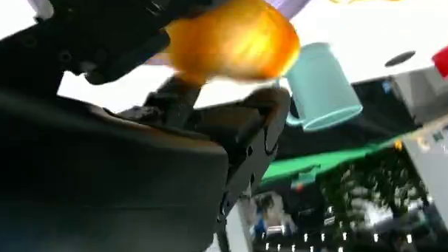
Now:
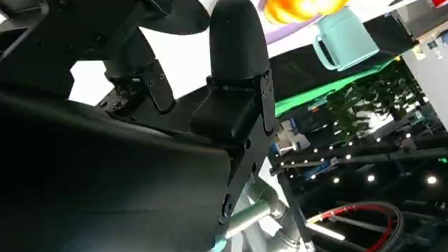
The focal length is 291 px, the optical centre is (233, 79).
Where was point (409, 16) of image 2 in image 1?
[413, 99]
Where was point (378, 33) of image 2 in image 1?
[375, 106]
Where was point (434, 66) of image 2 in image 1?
[439, 161]
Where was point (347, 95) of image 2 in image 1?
[344, 179]
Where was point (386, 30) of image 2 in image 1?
[385, 105]
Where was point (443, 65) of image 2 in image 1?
out of view
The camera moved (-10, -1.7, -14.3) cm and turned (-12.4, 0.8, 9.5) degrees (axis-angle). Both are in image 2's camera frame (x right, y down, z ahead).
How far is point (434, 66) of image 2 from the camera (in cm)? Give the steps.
Same point in image 1: (439, 161)
Lens distortion: small
Corrected for the turn = (439, 161) rotated by (12.4, -0.8, -9.5) degrees = (433, 63)
Shift in y = 63 - 66 = -3 px, too small to triangulate
Estimated depth ≈ 243.3 cm
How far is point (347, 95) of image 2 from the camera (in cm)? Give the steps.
Same point in image 1: (344, 179)
Lens distortion: small
Corrected for the turn = (344, 179) rotated by (12.4, -0.8, -9.5) degrees = (344, 94)
Shift in x = 344 - 347 = -3 px, too small to triangulate
Estimated depth ≈ 394.2 cm
